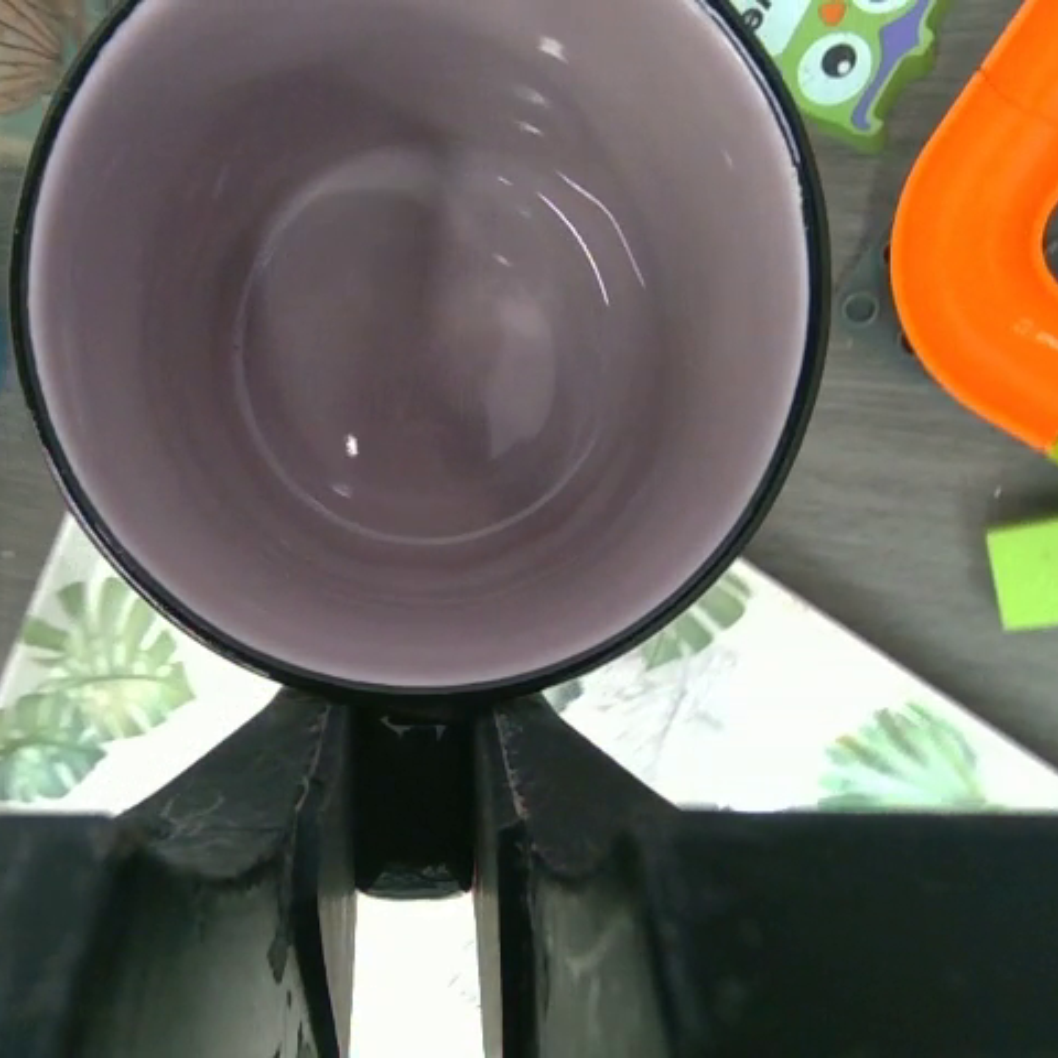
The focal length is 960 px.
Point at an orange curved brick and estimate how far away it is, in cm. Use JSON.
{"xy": [1021, 347], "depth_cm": 22.1}
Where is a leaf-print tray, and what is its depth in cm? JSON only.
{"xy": [761, 717], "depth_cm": 27.5}
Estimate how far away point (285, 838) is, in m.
0.071
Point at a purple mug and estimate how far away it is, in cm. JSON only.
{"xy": [424, 287], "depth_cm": 14.8}
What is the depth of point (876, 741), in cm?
26.2
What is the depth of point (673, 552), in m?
0.111
